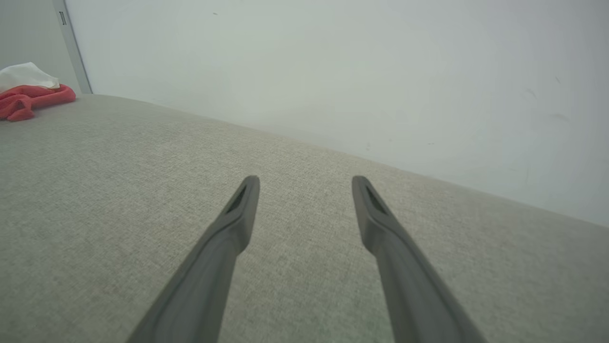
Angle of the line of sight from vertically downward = 61°
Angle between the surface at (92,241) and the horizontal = 0°
